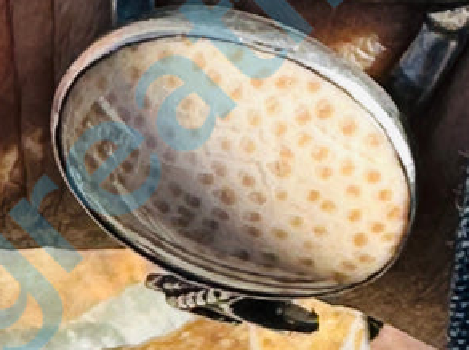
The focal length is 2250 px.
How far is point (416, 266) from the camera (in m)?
0.163
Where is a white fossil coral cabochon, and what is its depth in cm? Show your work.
Position in the image: (237, 167)
Edge pixels: (64, 96), (404, 234)
Size in pixels = √((404 − 64)² + (234 − 96)²) = 367 px
Real size ≈ 2.5 cm
Depth = focal length × real size ÷ size in pixels = 2250 × 2.5 ÷ 367 = 15.3 cm
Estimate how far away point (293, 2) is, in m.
0.162
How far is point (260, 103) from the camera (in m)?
0.150
